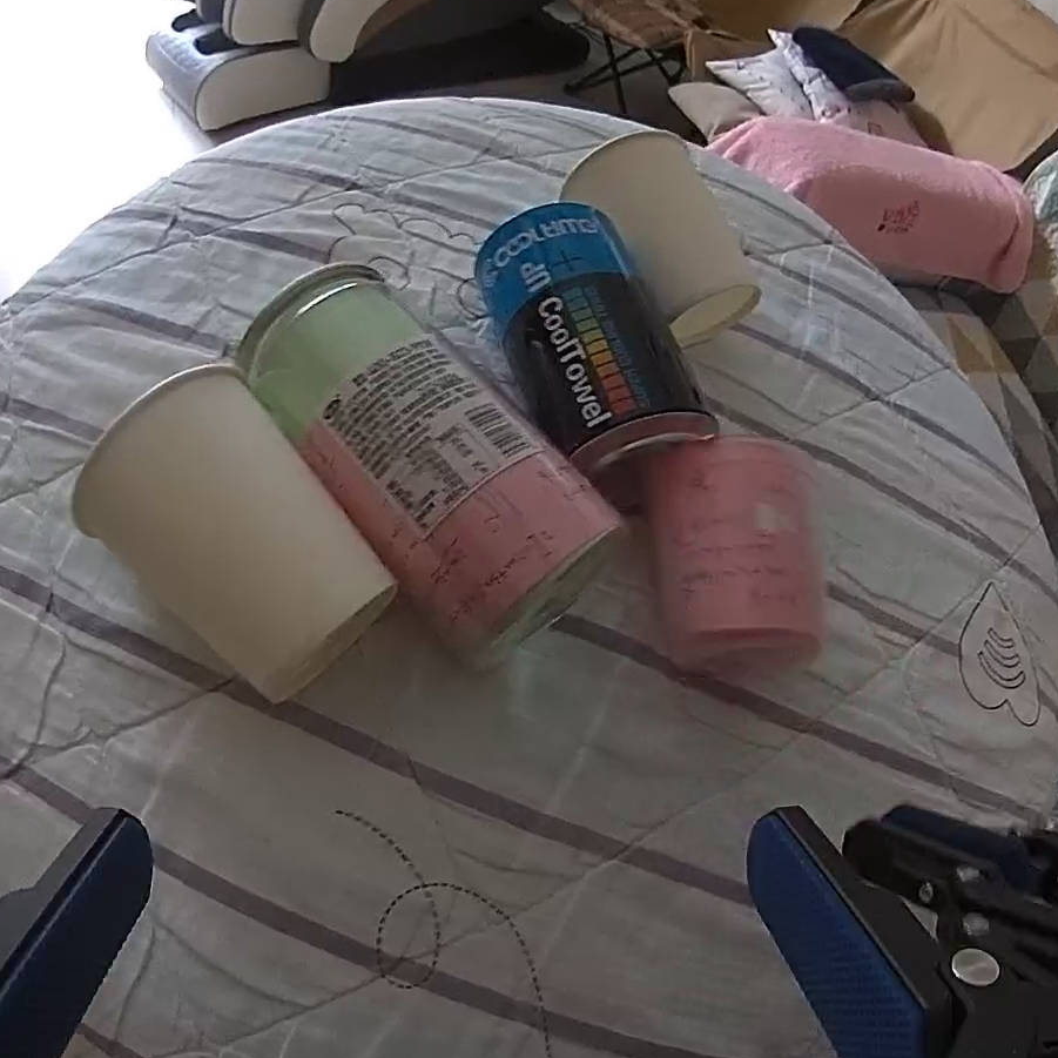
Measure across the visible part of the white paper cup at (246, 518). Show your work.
Physical size ≈ 6.0 cm
Edge pixels: (157, 602), (304, 465)
Size in the image = √((304 - 157)² + (602 - 465)²) = 201 px
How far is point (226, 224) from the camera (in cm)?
31.9
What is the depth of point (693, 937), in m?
0.22
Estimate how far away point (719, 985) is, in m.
0.21
